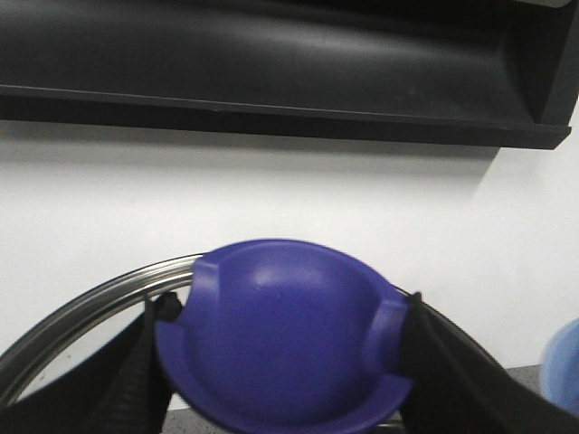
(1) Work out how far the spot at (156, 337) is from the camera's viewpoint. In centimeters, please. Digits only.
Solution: 8.9
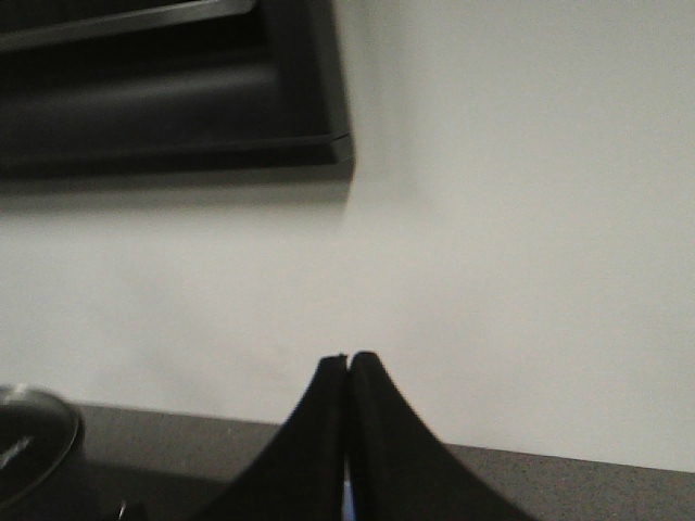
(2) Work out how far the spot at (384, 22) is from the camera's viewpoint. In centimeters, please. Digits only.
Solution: 41.7
